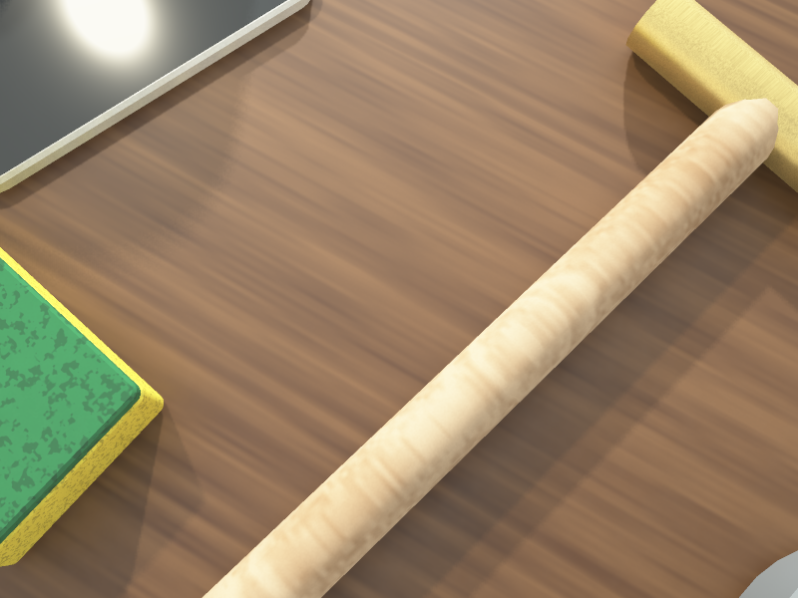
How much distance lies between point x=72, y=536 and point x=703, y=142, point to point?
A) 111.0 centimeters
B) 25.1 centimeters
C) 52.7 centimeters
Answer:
B) 25.1 centimeters
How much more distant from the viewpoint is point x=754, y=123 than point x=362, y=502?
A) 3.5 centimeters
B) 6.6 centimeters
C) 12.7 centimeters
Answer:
A) 3.5 centimeters
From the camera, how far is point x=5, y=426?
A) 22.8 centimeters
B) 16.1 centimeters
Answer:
A) 22.8 centimeters
